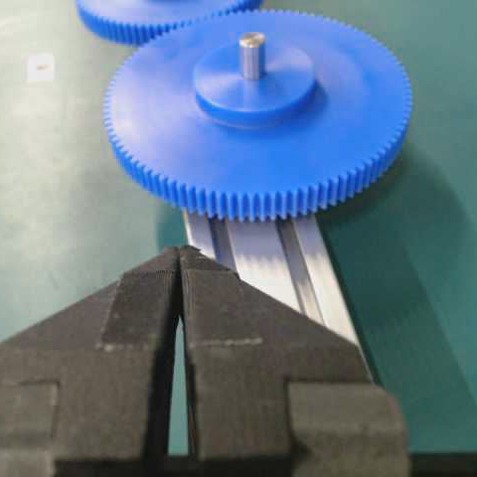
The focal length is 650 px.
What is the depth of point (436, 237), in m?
0.322
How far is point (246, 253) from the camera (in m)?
0.296
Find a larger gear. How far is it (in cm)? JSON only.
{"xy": [282, 144], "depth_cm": 29.9}
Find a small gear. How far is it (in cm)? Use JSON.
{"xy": [132, 22], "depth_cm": 37.8}
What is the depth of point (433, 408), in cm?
26.4
